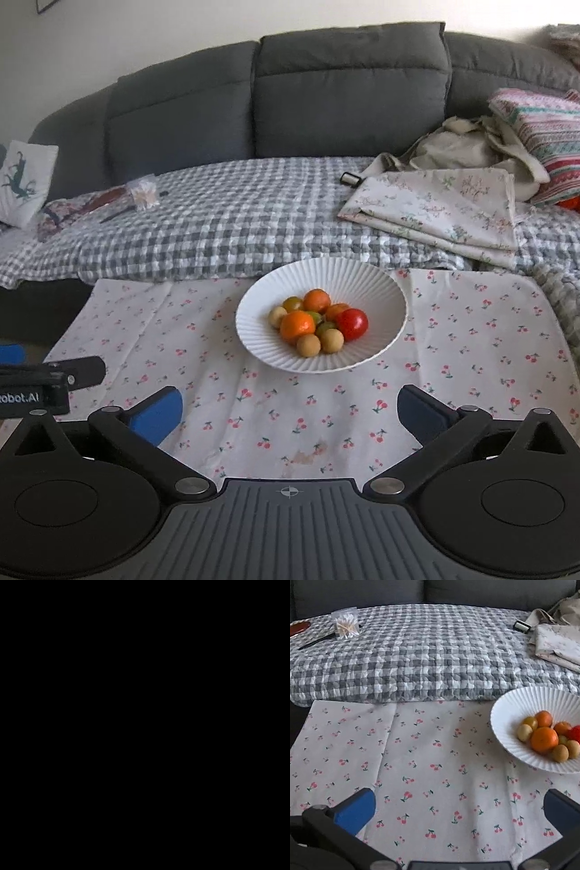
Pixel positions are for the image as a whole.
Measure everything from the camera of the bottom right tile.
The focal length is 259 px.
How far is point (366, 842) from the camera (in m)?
0.29
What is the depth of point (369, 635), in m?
0.61
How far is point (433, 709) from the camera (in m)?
0.49
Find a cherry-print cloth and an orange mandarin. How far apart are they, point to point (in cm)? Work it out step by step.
Cherry-print cloth: pixel (445, 767), depth ≈ 39.0 cm
Orange mandarin: pixel (544, 740), depth ≈ 37.0 cm
Offset in the image plane ≈ 15.3 cm
Depth offset = 39.0 - 37.0 = 2.0 cm
Total distance = √(offset in the image plane² + depth offset²) = √(15.3² + 2.0²) = 15.4 cm
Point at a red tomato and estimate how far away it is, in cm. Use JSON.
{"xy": [578, 734], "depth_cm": 38.4}
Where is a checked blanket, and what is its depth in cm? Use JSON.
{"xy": [410, 659], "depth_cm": 51.2}
